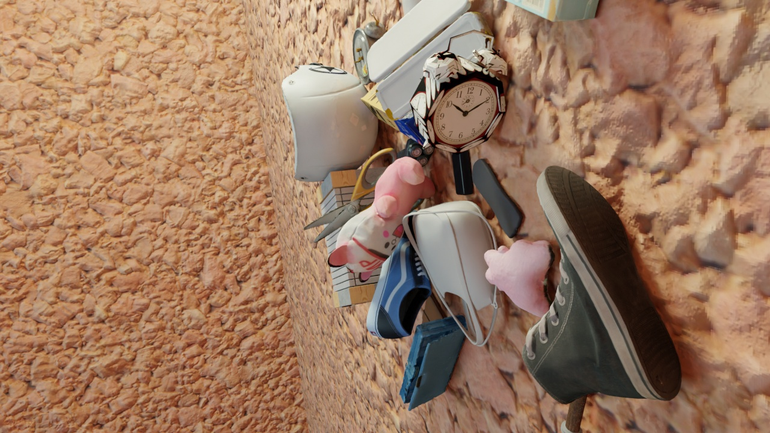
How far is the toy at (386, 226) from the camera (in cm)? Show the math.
Opposite edges: (414, 159), (333, 266)
Real size parallel to the image plane ≈ 21.9 cm
Apparent size = √((414 − 333)² + (266 − 159)²) = 134 px
Focal length ≈ 550 px
Distance from the camera = focal length × real size ÷ apparent size = 550 × 21.9 ÷ 134 = 89.9 cm
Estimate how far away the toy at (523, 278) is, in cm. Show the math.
Opposite edges: (537, 240), (537, 316)
Real size parallel to the image plane ≈ 9.4 cm
Apparent size = 316 − 240 = 76 px
Distance from the camera = focal length × real size ÷ apparent size = 550 × 9.4 ÷ 76 = 68.0 cm
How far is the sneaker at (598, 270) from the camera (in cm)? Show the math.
Opposite edges: (563, 168), (562, 403)
Real size parallel to the image plane ≈ 23.5 cm
Apparent size = √((563 − 562)² + (403 − 168)²) = 235 px
Distance from the camera = focal length × real size ÷ apparent size = 550 × 23.5 ÷ 235 = 55.0 cm
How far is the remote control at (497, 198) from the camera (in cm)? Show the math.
Opposite edges: (474, 163), (518, 230)
Real size parallel to the image plane ≈ 10.9 cm
Apparent size = √((518 − 474)² + (230 − 163)²) = 80 px
Distance from the camera = focal length × real size ÷ apparent size = 550 × 10.9 ÷ 80 = 74.9 cm
